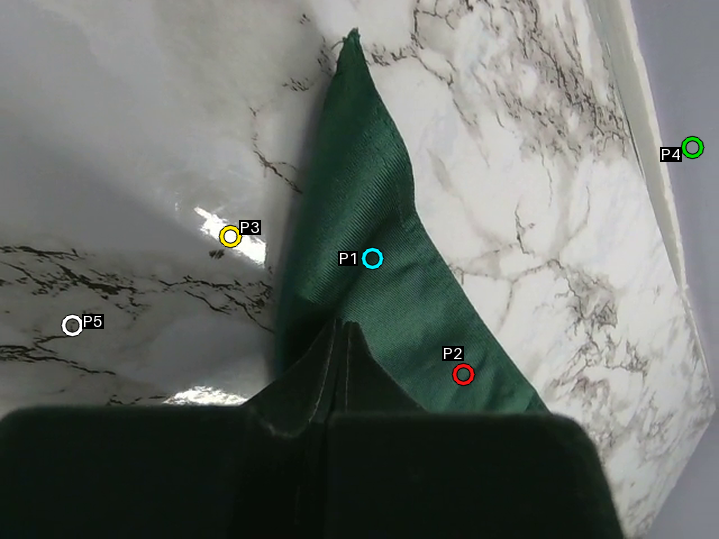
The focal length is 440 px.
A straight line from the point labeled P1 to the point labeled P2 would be 3.6 inches long.
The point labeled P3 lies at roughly 4.7 inches from the camera.
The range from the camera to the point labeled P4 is 10.4 inches.
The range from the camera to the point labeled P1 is 6.0 inches.
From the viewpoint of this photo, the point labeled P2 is 8.4 inches away.
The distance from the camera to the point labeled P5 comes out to 4.1 inches.
